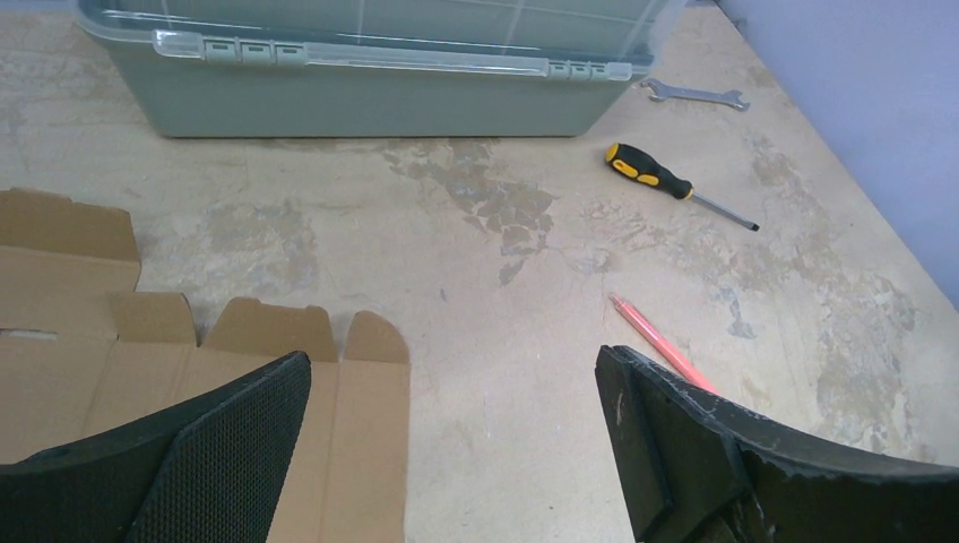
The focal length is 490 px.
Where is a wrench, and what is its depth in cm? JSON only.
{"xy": [664, 91], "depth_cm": 60.7}
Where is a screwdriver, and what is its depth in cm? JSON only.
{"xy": [628, 158], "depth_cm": 49.8}
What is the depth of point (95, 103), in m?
0.37
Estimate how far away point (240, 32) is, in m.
0.30
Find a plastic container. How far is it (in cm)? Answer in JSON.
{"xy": [241, 68], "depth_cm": 31.5}
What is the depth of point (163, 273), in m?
0.33
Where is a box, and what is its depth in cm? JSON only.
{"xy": [104, 361], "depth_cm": 29.7}
